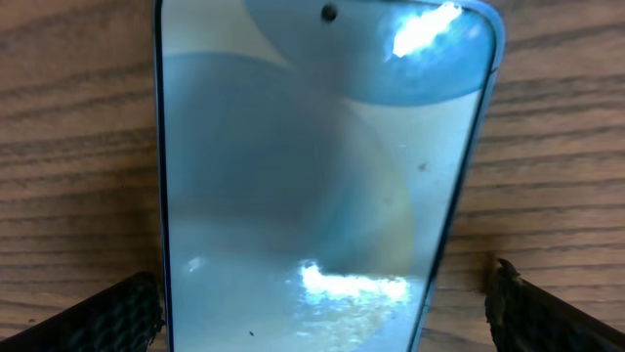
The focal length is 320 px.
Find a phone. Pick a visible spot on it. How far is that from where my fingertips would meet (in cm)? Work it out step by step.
Where the fingertips would meet: at (309, 289), depth ~ 9.5 cm
Phone: at (322, 94), depth ~ 7.1 cm
Ahead = object depth - fingertip depth = 7.1 - 9.5 = -2.4 cm
Right of the fingertips ~ 0.3 cm
Down from the fingertips ~ -5.2 cm
Straight-line distance = sqrt(ahead**2 + right**2 + down**2) = sqrt((-2.4)**2 + 0.3**2 + (-5.2)**2) = 5.7 cm
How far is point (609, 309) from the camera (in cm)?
10.0
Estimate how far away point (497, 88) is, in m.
0.078
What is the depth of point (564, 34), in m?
0.074
